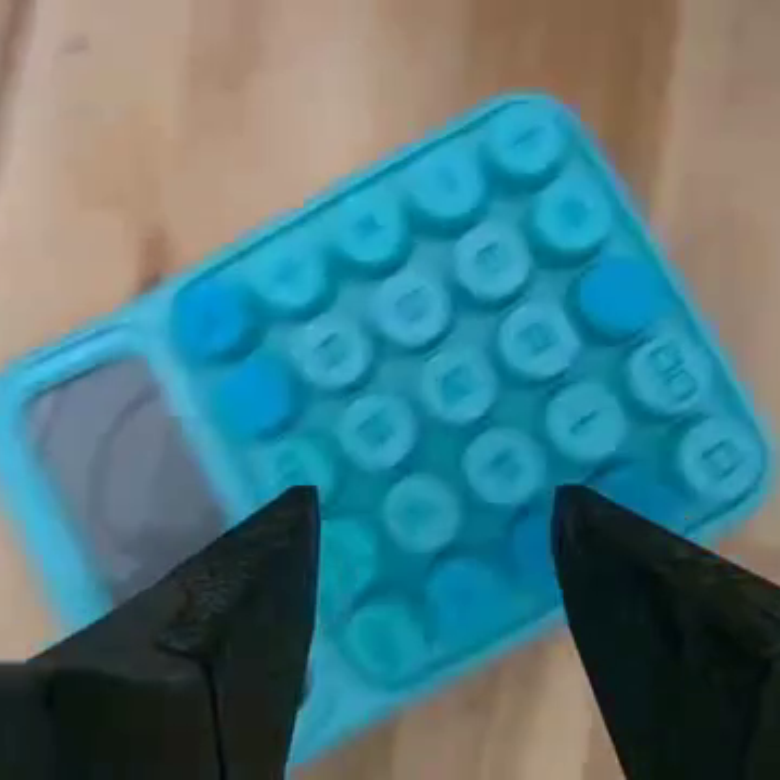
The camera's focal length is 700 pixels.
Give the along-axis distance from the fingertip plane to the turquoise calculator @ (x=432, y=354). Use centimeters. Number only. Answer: 4.4
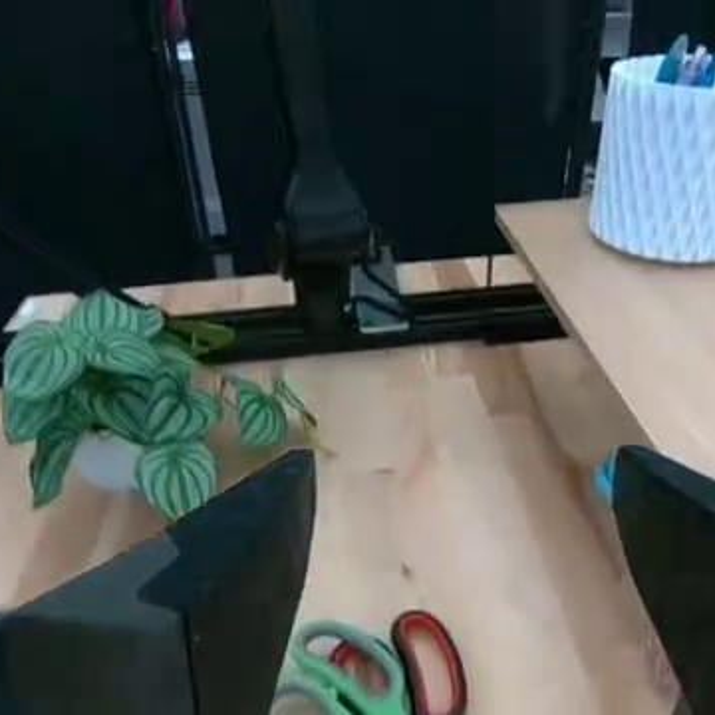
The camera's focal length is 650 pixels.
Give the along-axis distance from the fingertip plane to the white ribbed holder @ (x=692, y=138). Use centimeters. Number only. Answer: 33.4
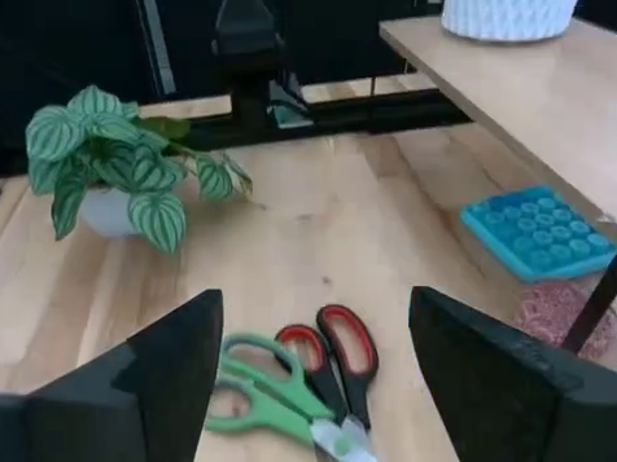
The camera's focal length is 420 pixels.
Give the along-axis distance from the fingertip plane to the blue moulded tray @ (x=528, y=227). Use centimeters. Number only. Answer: 26.6
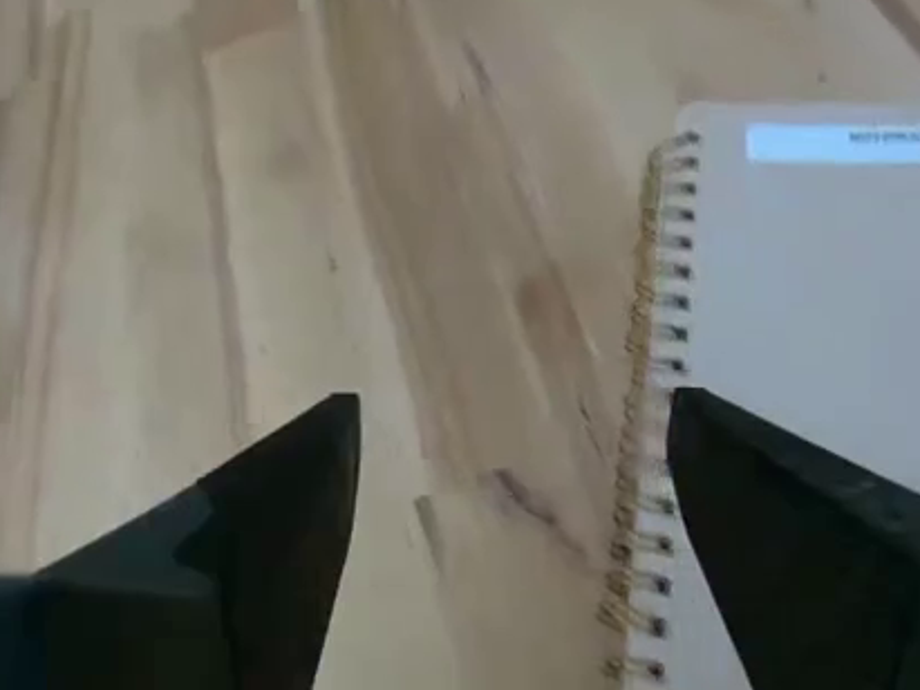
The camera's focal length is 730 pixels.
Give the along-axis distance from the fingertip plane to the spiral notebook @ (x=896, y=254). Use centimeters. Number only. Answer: 8.2
